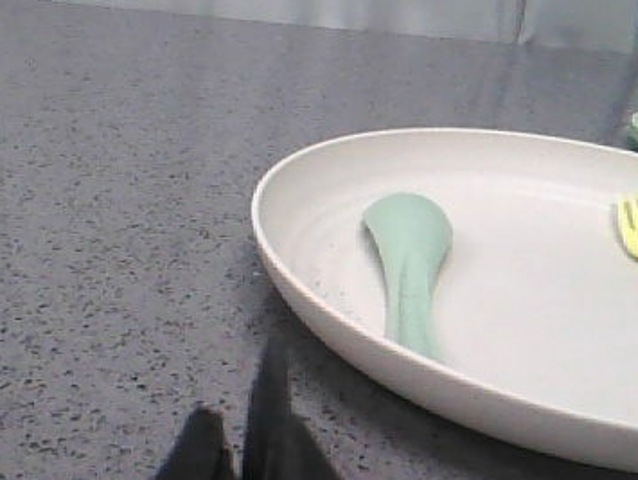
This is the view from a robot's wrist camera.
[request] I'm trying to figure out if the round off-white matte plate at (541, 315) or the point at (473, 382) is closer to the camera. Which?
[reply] The point at (473, 382)
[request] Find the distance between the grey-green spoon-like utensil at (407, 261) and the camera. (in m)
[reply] 0.319 m
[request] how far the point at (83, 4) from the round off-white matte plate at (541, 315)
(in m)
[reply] 0.550 m
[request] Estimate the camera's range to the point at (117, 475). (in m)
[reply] 0.218 m
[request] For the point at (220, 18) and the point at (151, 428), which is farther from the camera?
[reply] The point at (220, 18)
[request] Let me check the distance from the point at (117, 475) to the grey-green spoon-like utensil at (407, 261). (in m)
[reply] 0.140 m
